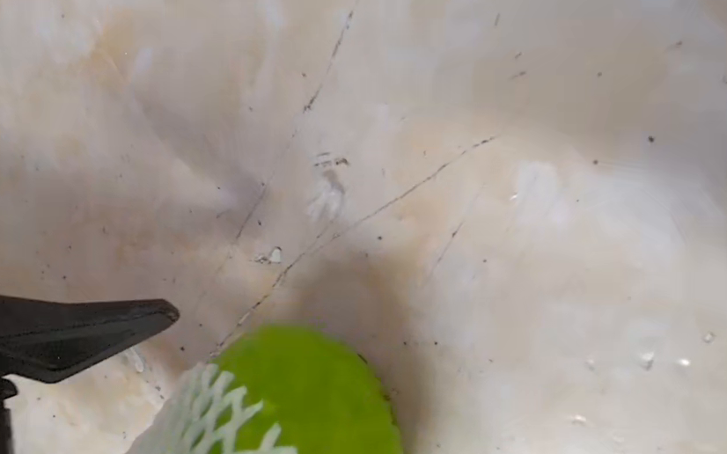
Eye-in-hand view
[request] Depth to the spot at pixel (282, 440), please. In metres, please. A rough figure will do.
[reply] 0.17 metres
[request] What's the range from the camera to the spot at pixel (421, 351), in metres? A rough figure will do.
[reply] 0.21 metres
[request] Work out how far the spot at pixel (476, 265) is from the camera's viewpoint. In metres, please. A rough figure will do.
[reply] 0.20 metres
